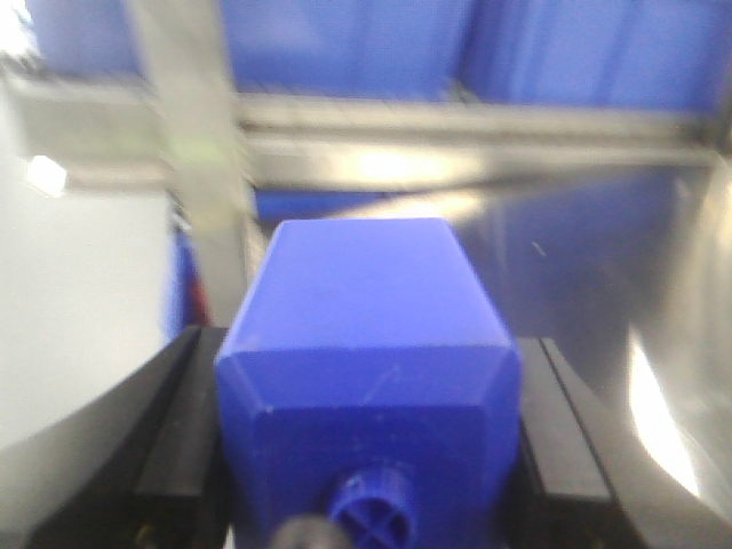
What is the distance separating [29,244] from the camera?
167.2 cm

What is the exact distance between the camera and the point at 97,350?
4.417 ft

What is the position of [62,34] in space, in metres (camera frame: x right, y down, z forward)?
(-0.255, -0.189, 0.504)

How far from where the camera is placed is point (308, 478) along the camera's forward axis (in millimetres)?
78

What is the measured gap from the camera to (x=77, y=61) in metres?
0.515

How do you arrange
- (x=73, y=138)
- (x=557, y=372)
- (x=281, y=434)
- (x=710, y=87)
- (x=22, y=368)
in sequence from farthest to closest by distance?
1. (x=22, y=368)
2. (x=710, y=87)
3. (x=73, y=138)
4. (x=557, y=372)
5. (x=281, y=434)

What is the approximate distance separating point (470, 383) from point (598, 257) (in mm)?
474

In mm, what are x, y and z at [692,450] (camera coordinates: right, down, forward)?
(199, 117, 333)

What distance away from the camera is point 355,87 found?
2.103ft

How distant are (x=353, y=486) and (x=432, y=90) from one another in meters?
0.645

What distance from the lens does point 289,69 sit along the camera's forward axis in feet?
1.989

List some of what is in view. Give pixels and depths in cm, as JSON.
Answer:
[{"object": "knobbed block", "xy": [366, 310], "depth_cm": 8.6}]

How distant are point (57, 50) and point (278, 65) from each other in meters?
0.207

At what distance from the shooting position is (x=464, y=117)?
61.8 centimetres

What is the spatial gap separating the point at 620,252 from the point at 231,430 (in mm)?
502

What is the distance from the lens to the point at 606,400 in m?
0.363

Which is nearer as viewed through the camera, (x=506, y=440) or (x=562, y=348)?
(x=506, y=440)

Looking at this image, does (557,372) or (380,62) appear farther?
(380,62)
